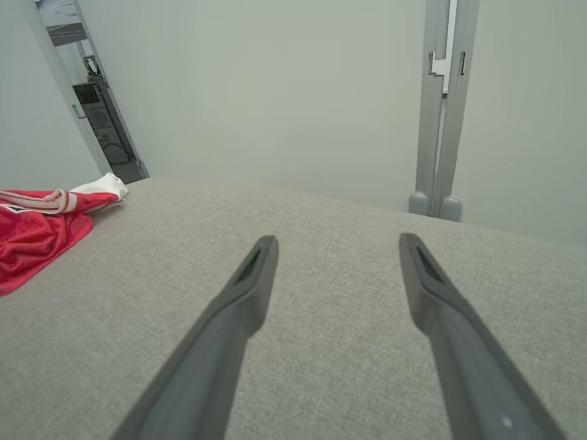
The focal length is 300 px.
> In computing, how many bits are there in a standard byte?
Eight bits
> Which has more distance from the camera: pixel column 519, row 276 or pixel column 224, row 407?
The farther one is pixel column 519, row 276.
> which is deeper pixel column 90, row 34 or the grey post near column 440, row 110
Pixel column 90, row 34, by depth.
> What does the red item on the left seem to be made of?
It seems to be made of soft fabric.
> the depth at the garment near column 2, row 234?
Approximately 34.3cm.
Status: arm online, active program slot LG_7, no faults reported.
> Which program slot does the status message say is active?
LG_7
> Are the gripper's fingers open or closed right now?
Open
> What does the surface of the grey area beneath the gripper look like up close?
It has a fine, speckled grey texture.
